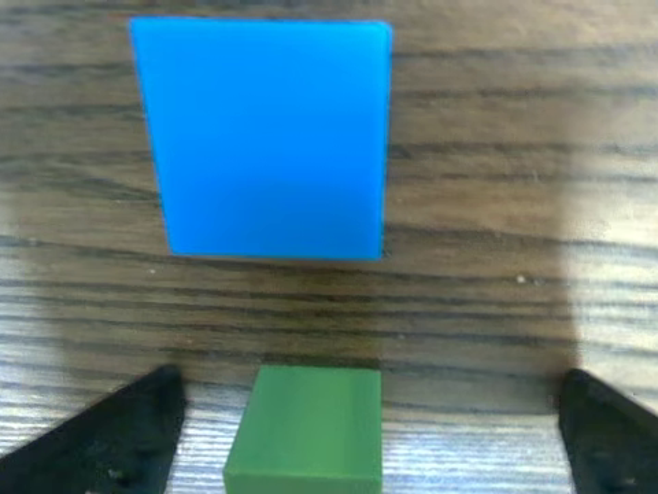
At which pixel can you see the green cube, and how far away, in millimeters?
(302, 426), 81 millimeters

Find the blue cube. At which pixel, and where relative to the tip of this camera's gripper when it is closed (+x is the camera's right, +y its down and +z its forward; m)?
(261, 137), offset (-0.016, -0.043, -0.049)

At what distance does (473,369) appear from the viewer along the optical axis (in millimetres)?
93

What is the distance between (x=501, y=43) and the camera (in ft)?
0.225

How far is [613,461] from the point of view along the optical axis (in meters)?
0.063

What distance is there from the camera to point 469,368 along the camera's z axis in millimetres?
93

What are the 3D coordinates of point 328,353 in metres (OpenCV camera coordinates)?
(0.000, 0.022, 0.094)

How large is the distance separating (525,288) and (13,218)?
0.321ft

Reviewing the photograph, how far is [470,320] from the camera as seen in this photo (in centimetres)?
8.8

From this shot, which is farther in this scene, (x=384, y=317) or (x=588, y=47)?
(x=384, y=317)

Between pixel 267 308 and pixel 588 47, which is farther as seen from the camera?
pixel 267 308

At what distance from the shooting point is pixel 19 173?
85mm

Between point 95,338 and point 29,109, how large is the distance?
0.046 meters

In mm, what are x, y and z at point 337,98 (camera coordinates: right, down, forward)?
(1, -16, 47)

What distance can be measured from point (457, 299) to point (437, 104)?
37 mm

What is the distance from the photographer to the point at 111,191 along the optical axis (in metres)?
0.085

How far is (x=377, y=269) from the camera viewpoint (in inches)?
3.36

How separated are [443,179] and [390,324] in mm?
31
